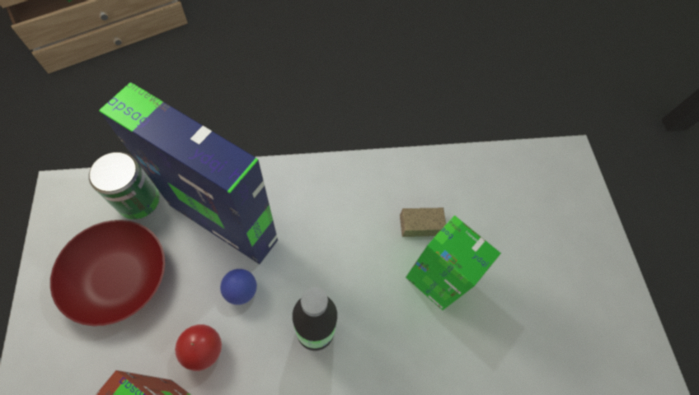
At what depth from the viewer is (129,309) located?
2.259 ft

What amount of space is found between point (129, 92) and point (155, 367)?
0.41 meters

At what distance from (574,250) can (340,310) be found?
1.422ft

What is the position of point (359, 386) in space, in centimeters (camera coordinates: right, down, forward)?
(1.6, 28.9, 67.8)

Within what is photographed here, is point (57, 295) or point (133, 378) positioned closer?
point (133, 378)

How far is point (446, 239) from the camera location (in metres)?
0.61

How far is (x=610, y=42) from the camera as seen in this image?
1.88 metres

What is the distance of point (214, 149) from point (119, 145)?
1192mm

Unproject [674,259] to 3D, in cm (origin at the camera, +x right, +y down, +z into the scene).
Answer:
(107.8, 20.6, 146.9)

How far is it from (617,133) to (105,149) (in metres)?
1.86

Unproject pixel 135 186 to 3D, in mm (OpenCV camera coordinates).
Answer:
(-334, -17, 692)

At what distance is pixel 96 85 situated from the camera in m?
1.62

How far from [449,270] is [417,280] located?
0.12 meters

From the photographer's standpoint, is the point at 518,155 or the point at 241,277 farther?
the point at 518,155

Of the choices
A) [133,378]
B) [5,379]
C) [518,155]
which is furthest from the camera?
[518,155]

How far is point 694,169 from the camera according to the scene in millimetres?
1629

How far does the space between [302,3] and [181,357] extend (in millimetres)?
1614

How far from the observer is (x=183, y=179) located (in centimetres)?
56.9

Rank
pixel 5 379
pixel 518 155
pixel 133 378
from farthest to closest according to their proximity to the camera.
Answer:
pixel 518 155 > pixel 5 379 > pixel 133 378

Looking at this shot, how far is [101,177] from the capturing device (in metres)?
0.68

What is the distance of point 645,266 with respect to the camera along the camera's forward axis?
4.765ft

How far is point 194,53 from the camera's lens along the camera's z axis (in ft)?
5.61
